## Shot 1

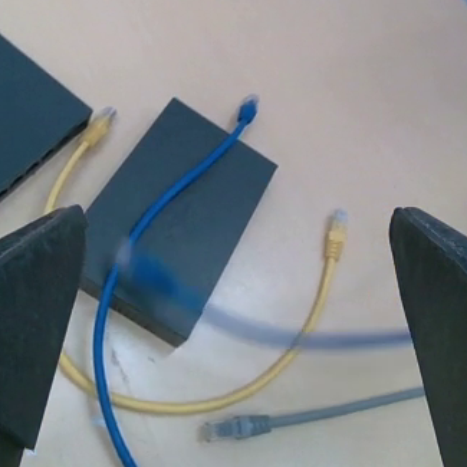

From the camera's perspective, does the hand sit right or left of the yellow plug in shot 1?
left

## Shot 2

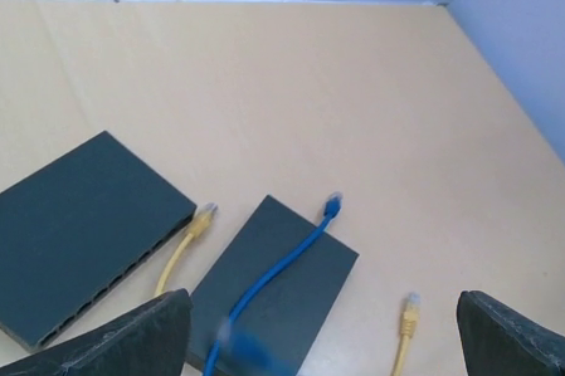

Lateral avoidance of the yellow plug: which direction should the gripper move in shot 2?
left

